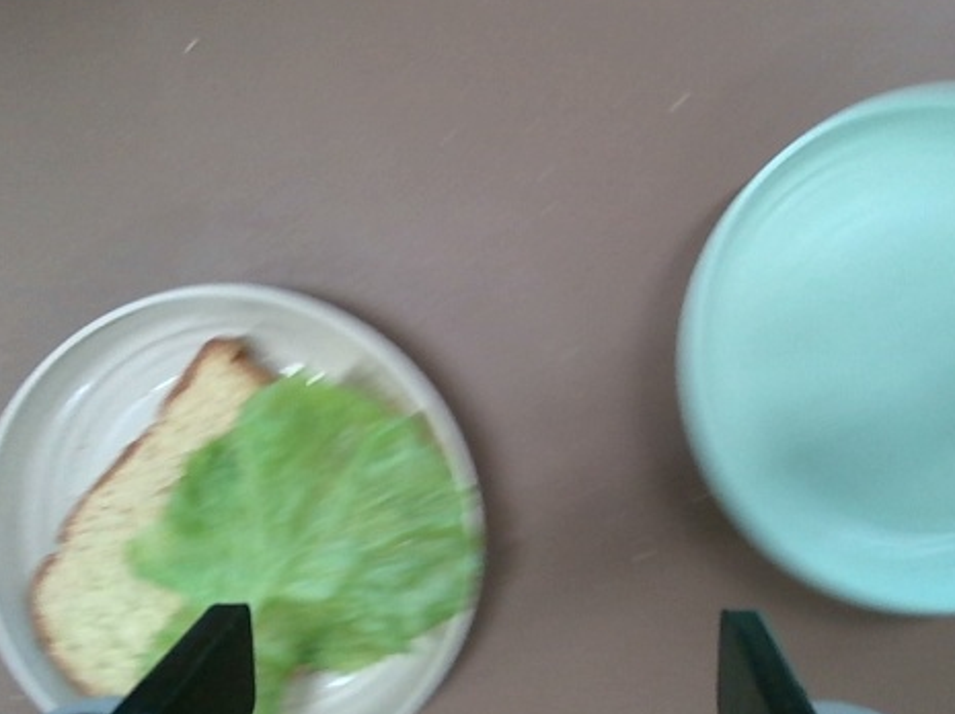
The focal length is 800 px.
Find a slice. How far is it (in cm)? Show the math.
Pixel: (101, 616)
Endpoints: (64, 672), (244, 345)
Size in the image = √((244 − 64)² + (672 − 345)²) = 373 px
Real size ≈ 14.7 cm
Depth = focal length × real size / size in the image = 800 × 14.7 / 373 = 31.5 cm
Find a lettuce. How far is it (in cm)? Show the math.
Pixel: (321, 513)
Endpoints: (160, 632), (438, 452)
Size in the image = √((438 − 160)² + (632 − 452)²) = 331 px
Real size ≈ 12.4 cm
Depth = focal length × real size / size in the image = 800 × 12.4 / 331 = 30.0 cm
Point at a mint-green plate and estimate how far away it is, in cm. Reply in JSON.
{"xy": [941, 325], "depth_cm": 31.8}
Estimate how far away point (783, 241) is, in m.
0.315
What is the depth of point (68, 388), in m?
0.316
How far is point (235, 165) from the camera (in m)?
0.332
